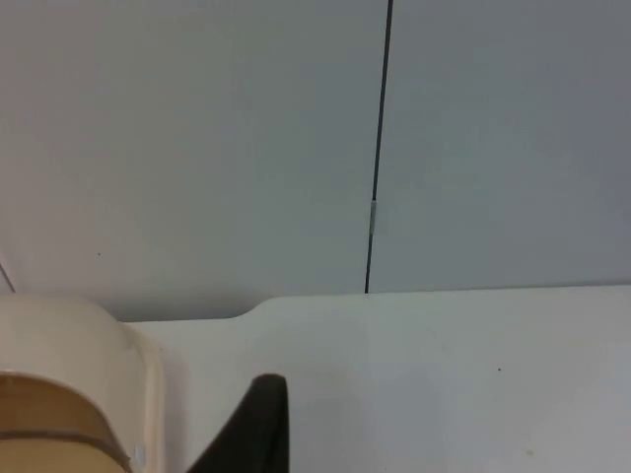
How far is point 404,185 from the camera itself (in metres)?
0.602

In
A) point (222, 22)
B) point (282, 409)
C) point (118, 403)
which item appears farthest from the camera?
point (222, 22)

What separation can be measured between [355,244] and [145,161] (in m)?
0.238

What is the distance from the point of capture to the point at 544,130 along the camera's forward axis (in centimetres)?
56.3

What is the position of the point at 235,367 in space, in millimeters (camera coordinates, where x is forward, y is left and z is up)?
(652, 86, -123)

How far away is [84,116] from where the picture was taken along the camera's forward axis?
0.528 metres

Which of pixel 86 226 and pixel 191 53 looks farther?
pixel 86 226

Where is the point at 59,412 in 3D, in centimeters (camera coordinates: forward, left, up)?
(35.1, 14.7, -9.2)

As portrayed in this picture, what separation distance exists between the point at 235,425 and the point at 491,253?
62.9 centimetres

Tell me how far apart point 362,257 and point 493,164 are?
0.577ft

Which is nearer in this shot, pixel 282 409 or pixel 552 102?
pixel 282 409

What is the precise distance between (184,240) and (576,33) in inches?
16.42

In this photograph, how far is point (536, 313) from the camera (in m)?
0.702

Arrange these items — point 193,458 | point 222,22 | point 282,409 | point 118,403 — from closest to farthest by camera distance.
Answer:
1. point 282,409
2. point 118,403
3. point 222,22
4. point 193,458

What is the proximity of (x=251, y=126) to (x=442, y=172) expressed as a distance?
19.2cm

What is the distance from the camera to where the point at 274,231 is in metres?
0.640

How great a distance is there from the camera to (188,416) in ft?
1.997

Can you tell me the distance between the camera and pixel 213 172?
22.82 inches

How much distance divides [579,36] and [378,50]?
165 millimetres

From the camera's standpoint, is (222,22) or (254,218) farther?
(254,218)

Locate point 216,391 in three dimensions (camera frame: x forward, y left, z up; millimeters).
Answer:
(630, 102, -144)

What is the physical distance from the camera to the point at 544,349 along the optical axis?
66.4 centimetres

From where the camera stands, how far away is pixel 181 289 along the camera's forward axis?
0.700 metres
